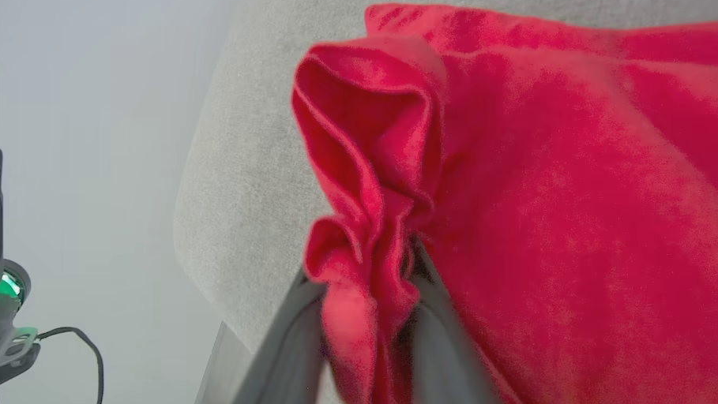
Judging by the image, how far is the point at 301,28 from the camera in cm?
30.6

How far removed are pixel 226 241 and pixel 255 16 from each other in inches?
9.79

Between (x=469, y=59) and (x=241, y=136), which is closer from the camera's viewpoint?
(x=469, y=59)

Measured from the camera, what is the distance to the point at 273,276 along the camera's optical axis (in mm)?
249

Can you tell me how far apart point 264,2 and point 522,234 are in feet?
1.275

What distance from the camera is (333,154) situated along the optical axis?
9.0cm

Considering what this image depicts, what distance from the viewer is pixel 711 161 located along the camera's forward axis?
0.092 m

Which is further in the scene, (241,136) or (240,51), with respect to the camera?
(240,51)

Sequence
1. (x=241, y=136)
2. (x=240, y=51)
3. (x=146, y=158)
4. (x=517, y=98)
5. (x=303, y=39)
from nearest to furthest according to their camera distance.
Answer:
1. (x=517, y=98)
2. (x=303, y=39)
3. (x=241, y=136)
4. (x=240, y=51)
5. (x=146, y=158)

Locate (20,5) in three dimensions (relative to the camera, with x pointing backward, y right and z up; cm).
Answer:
(-48.3, -43.8, 25.4)

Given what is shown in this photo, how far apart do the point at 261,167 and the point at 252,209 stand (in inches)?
1.30

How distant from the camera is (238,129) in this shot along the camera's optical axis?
1.167 ft

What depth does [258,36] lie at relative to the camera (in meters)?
0.383

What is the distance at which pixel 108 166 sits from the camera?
0.623 meters

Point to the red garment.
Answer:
(608, 240)

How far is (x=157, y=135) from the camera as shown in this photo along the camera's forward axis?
24.89 inches

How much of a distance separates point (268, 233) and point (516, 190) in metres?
0.187

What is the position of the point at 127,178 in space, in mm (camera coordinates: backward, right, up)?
(-643, -387, 39)
